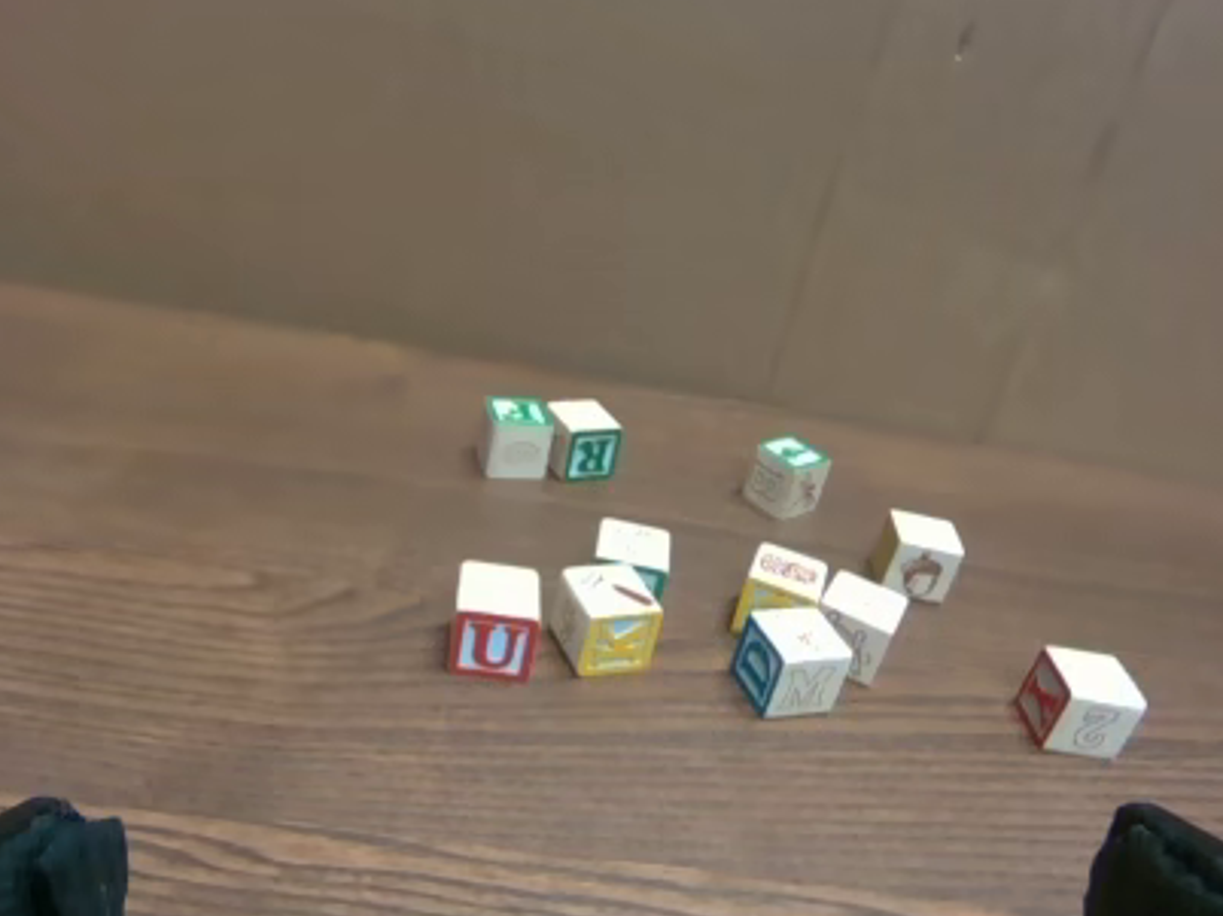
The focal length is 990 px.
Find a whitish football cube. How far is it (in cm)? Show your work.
Position in the image: (1084, 704)
Endpoints: (1073, 754), (1089, 652)
Size in the image = sqrt((1089 - 1073)**2 + (754 - 652)**2) = 103 px
True size ~ 4.0 cm
Distance from the camera = focal length * true size / size in the image = 990 * 4.0 / 103 = 38.4 cm
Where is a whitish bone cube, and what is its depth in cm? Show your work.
Position in the image: (920, 552)
Endpoints: (881, 541), (958, 570)
Size in the image = sqrt((958 - 881)**2 + (570 - 541)**2) = 82 px
True size ~ 3.6 cm
Distance from the camera = focal length * true size / size in the image = 990 * 3.6 / 82 = 43.5 cm
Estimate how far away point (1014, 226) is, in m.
0.57
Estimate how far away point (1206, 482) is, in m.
0.66
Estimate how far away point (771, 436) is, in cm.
59.3
